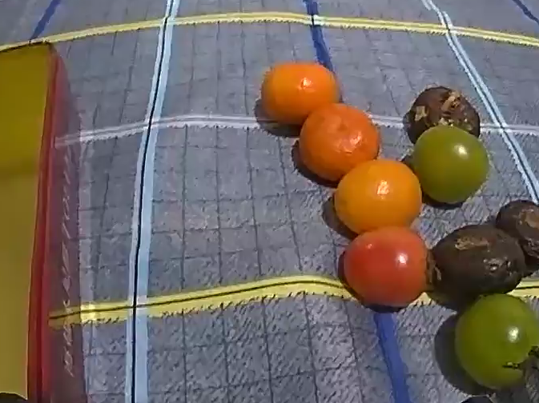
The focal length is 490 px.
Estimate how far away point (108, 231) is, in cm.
22.0
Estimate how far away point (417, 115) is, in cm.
24.1
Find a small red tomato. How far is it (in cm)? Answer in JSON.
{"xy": [384, 263], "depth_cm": 17.8}
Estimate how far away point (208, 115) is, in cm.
26.1
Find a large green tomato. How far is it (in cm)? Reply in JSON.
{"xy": [500, 332], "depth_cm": 15.4}
